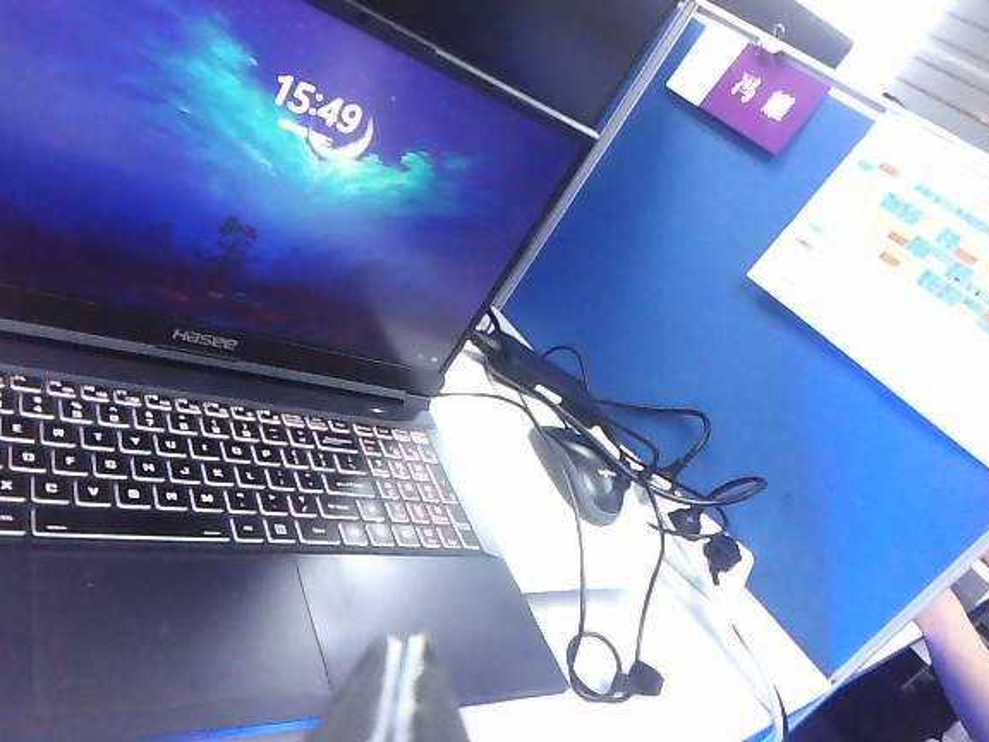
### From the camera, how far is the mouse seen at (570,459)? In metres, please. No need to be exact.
0.64 m

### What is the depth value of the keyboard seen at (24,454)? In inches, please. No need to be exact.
14 in

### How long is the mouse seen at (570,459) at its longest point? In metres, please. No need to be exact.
0.10 m

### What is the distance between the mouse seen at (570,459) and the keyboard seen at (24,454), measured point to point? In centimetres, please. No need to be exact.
40 cm

